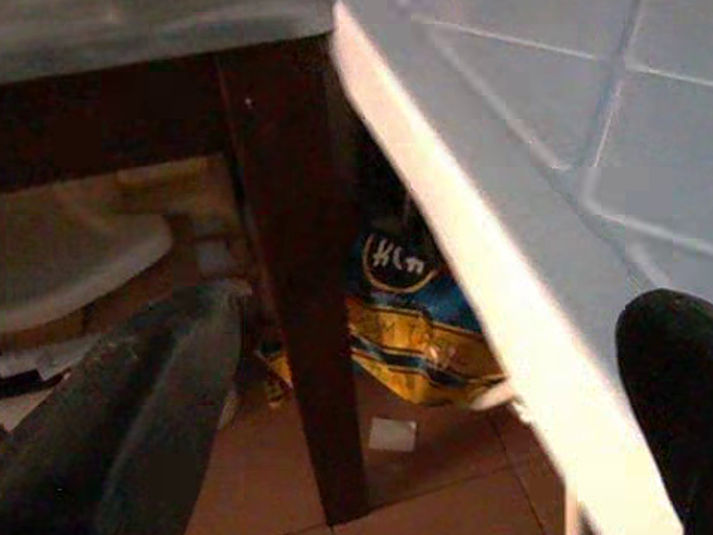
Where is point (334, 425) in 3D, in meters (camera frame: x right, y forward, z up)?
(-0.024, 0.670, -0.176)

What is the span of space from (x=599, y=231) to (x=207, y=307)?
0.427 feet

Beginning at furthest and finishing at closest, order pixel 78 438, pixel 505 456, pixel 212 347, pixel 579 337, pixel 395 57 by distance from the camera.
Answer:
pixel 505 456 → pixel 395 57 → pixel 579 337 → pixel 212 347 → pixel 78 438

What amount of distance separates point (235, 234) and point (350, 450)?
0.375m

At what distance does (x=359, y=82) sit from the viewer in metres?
0.312

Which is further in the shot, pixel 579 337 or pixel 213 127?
pixel 213 127

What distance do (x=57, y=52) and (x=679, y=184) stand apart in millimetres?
289

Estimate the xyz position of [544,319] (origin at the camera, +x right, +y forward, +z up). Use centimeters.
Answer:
(5.2, 16.6, -1.5)

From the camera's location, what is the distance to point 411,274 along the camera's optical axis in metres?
0.880

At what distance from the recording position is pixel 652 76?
243mm

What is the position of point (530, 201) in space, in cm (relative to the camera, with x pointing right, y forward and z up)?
(5.6, 19.1, 2.1)

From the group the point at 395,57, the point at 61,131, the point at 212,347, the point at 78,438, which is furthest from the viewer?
the point at 61,131

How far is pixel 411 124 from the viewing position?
0.811 feet

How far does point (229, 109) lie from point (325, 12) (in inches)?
3.02

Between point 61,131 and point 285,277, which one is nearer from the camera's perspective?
point 61,131

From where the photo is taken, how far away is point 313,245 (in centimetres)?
46.1

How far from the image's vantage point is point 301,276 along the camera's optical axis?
482 millimetres

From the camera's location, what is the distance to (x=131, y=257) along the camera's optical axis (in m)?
0.850

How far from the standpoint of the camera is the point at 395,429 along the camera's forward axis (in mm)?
929

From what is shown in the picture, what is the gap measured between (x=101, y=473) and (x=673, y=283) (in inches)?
5.92

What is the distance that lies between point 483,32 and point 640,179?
0.125m

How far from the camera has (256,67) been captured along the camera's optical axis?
1.108 feet

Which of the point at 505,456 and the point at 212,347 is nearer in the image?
the point at 212,347
